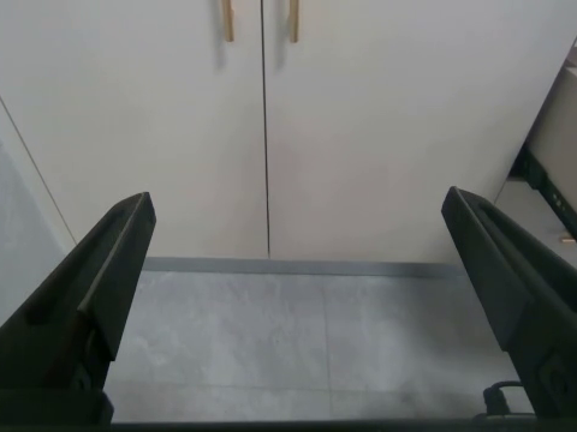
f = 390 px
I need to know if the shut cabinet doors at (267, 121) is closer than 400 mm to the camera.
Nope
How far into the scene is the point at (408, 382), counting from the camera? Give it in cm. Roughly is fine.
80 cm
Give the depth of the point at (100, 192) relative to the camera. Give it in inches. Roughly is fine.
28 in
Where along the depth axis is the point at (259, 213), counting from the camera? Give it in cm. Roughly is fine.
76 cm
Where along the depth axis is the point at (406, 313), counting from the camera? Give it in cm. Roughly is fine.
90 cm
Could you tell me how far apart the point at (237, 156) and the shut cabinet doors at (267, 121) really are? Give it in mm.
85 mm
